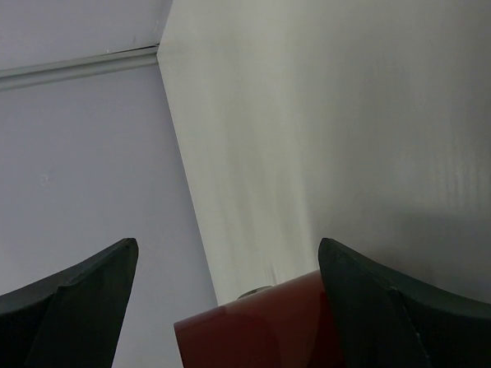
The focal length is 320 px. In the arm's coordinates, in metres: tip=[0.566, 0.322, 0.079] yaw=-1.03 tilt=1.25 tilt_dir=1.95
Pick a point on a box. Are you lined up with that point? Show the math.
Box: pixel (271, 338)
Going straight down, the gripper lands at: (342, 212)
Gap right in the image ≈ 0.046 m, after correcting for the viewing angle (in raw pixels, the point is left of the landing spot)
Gap up in the image ≈ -0.004 m
Image right, in the arm's axes = (cos(yaw), sin(yaw)) = (cos(-1.03), sin(-1.03)) = (0.515, -0.857)
Image up, in the arm's axes = (-sin(yaw), cos(yaw)) = (0.857, 0.515)
Move = gap right * image right + gap up * image up = 0.046 * (0.515, -0.857) + (-0.004) * (0.857, 0.515) = (0.020, -0.041) m
New position = tip + move = (0.566, 0.322) + (0.020, -0.041) = (0.586, 0.281) m
Distance to move = sqrt(0.020^2 + (-0.041)^2) = 0.046 m
Lined up (within 0.02 m)? 0.046 >= 0.02, so no
